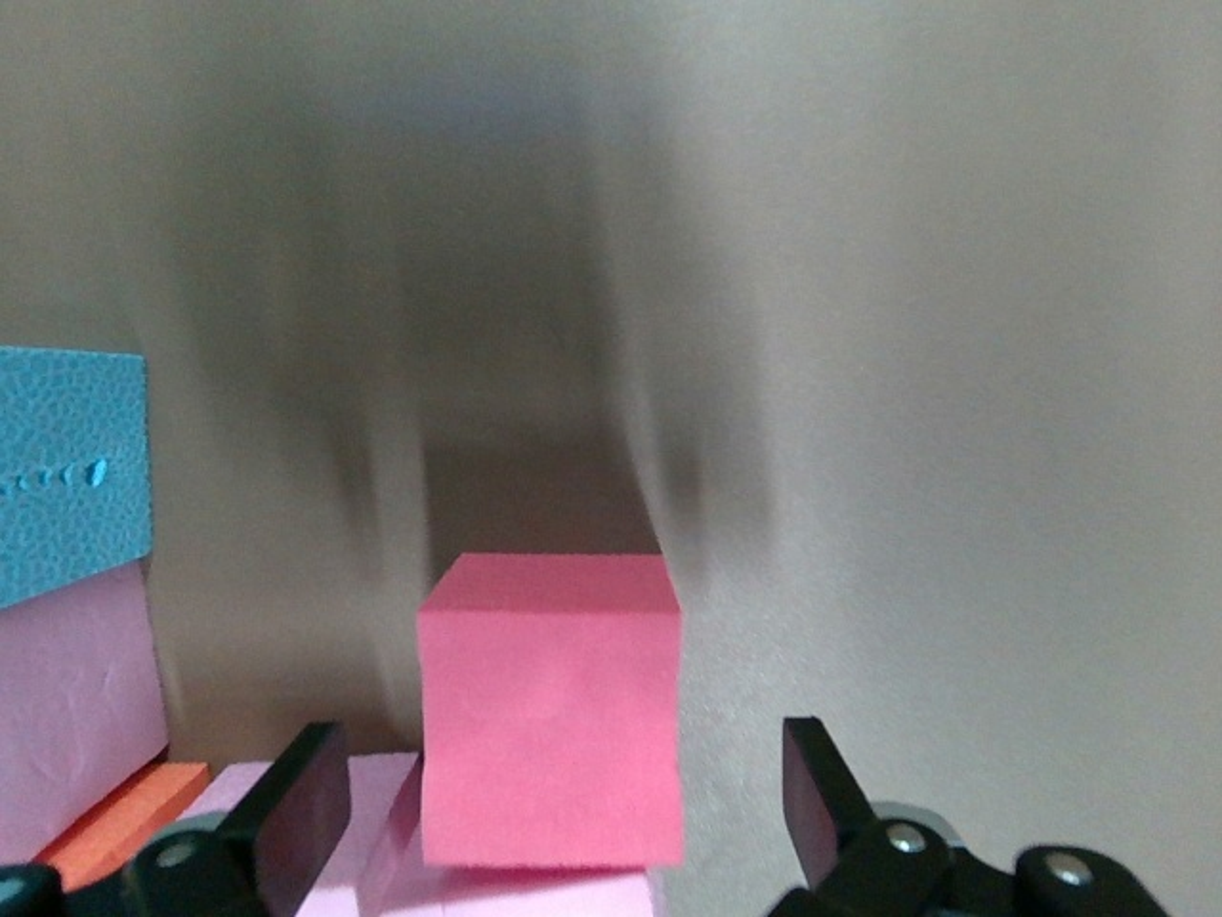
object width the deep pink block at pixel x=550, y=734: 5.5 cm.
